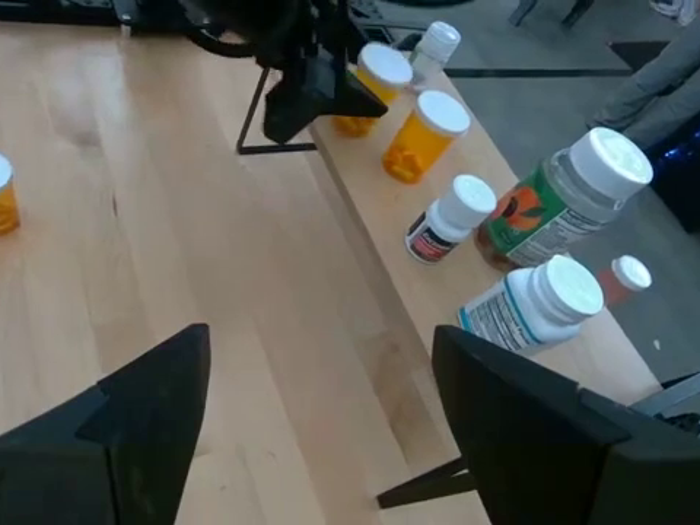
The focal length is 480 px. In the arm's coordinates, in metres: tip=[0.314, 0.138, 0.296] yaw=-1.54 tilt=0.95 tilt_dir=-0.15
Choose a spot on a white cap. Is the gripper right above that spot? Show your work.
White cap: at (610, 161)
Going straight down, the gripper lands at: (205, 497)
Offset right in the picture ≈ 0.221 m
Offset up in the picture ≈ 0.178 m
Picture right, in the arm's axes = (cos(yaw), sin(yaw)) = (cos(-1.54), sin(-1.54)) = (0.031, -1.000)
Picture up, in the arm's axes = (-sin(yaw), cos(yaw)) = (1.000, 0.031)
Move = offset right · picture right + offset up · picture up = 0.221 · (0.031, -1.000) + 0.178 · (1.000, 0.031) = (0.185, -0.215) m
New position = tip + move = (0.314, 0.138) + (0.185, -0.215) = (0.499, -0.077) m
Distance to move = √(0.185² + (-0.215)²) = 0.284 m
Lined up (within 0.02 m)? 0.284 ≥ 0.02, so no
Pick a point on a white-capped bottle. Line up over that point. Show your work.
White-capped bottle: at (438, 44)
Going straight down, the gripper lands at: (205, 497)
Offset right in the picture ≈ 0.159 m
Offset up in the picture ≈ 0.363 m
Picture right, in the arm's axes = (cos(yaw), sin(yaw)) = (cos(-1.54), sin(-1.54)) = (0.031, -1.000)
Picture up, in the arm's axes = (-sin(yaw), cos(yaw)) = (1.000, 0.031)
Move = offset right · picture right + offset up · picture up = 0.159 · (0.031, -1.000) + 0.363 · (1.000, 0.031) = (0.368, -0.148) m
New position = tip + move = (0.314, 0.138) + (0.368, -0.148) = (0.682, -0.010) m
Distance to move = √(0.368² + (-0.148)²) = 0.397 m
Lined up before the move (within 0.02 m)? 0.397 ≥ 0.02, so no
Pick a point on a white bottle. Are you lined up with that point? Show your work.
White bottle: at (525, 315)
Going straight down, the gripper lands at: (205, 497)
Offset right in the picture ≈ 0.173 m
Offset up in the picture ≈ 0.090 m
Picture right, in the arm's axes = (cos(yaw), sin(yaw)) = (cos(-1.54), sin(-1.54)) = (0.031, -1.000)
Picture up, in the arm's axes = (-sin(yaw), cos(yaw)) = (1.000, 0.031)
Move = offset right · picture right + offset up · picture up = 0.173 · (0.031, -1.000) + 0.090 · (1.000, 0.031) = (0.095, -0.170) m
New position = tip + move = (0.314, 0.138) + (0.095, -0.170) = (0.409, -0.032) m
Distance to move = √(0.095² + (-0.170)²) = 0.195 m
Lined up (within 0.02 m)? 0.195 ≥ 0.02, so no
